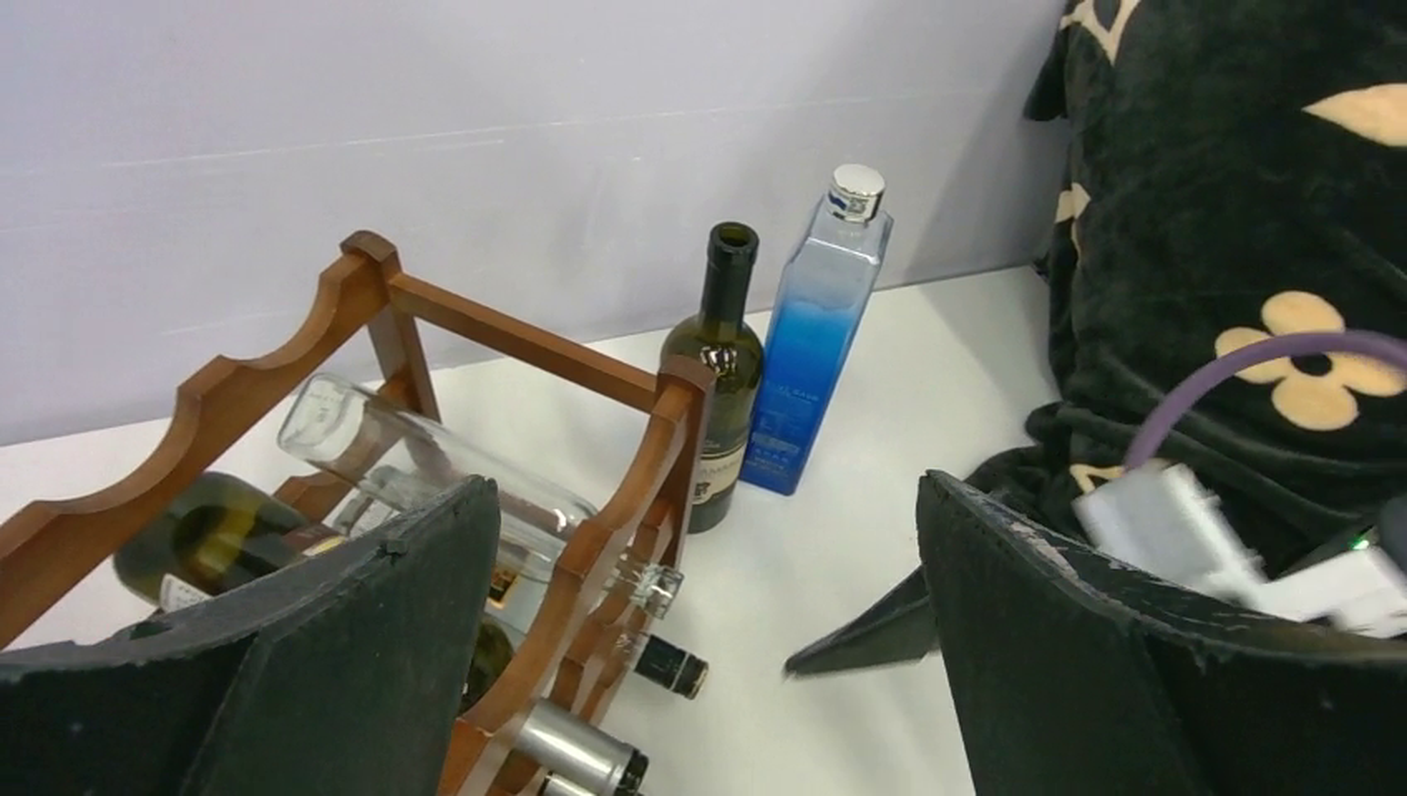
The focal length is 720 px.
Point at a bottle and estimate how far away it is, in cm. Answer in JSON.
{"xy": [833, 266], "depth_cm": 46.0}
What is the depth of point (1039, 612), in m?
0.09
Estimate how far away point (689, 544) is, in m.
0.61
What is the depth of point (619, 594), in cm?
43.0
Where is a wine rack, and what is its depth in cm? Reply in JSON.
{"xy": [60, 534], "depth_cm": 29.8}
